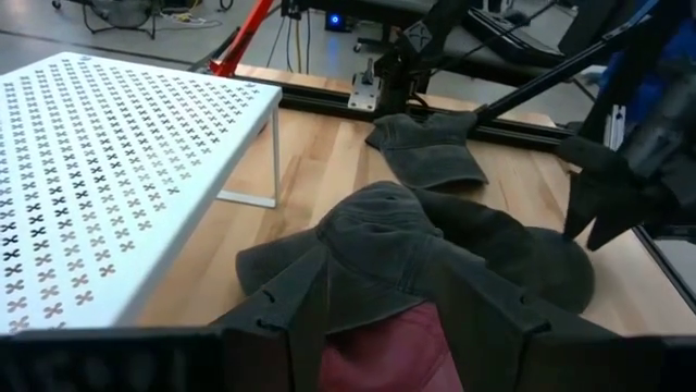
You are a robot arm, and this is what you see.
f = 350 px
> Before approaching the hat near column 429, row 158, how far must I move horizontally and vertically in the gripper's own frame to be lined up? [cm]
To line the gripper up with the hat near column 429, row 158 in its own frame, it should move 10.1 cm to the right and 6.3 cm down.
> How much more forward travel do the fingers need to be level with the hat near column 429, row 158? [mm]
Counting only the direction the gripper points, the hat near column 429, row 158 is ahead of the jaw tips by 404 mm.
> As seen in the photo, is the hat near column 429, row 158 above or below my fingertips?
In the photo, the hat near column 429, row 158 is above the fingertips.
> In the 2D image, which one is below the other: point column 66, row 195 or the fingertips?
In the 2D image, the fingertips are below point column 66, row 195.
